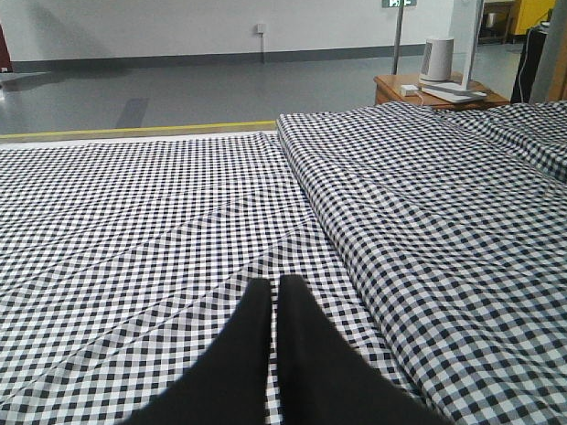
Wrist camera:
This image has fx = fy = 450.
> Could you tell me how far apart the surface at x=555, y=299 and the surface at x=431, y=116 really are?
Somewhere around 0.782 meters.
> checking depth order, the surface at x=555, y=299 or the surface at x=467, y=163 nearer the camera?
The surface at x=555, y=299 is closer to the camera.
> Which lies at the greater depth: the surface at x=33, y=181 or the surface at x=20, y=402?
The surface at x=33, y=181, it's more distant.
